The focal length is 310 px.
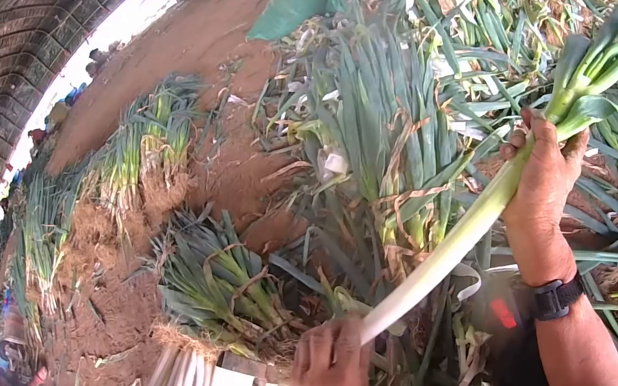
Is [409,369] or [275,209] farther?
[275,209]

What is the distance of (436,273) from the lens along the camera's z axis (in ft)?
0.84

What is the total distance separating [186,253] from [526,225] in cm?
105.4

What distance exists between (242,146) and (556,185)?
1.46 m

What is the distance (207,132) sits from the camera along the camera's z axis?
5.837 ft

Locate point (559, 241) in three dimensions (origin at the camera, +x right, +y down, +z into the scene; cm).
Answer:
(21.5, 3.5, 19.9)

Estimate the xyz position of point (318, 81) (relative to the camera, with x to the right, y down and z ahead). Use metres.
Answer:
(0.026, -0.468, 1.234)

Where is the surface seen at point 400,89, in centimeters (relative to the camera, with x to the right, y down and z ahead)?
(31.4, -38.3, 103.5)

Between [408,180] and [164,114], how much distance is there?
1613mm

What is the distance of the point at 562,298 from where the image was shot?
18.7cm

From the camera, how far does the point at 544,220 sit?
0.21m

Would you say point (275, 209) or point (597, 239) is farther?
point (275, 209)

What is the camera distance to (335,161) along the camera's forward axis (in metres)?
1.04

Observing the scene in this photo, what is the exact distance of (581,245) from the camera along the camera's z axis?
1.923ft

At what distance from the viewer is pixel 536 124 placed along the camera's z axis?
23.5 centimetres

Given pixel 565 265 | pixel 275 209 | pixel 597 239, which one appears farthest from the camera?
pixel 275 209

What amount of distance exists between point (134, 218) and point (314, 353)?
1.58m

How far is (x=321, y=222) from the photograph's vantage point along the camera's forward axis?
102.6cm

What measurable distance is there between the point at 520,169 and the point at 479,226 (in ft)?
0.24

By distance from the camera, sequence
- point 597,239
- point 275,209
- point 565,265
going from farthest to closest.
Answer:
1. point 275,209
2. point 597,239
3. point 565,265

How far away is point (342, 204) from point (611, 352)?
0.87 metres

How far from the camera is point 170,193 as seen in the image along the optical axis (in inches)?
57.63

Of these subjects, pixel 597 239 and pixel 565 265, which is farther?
pixel 597 239
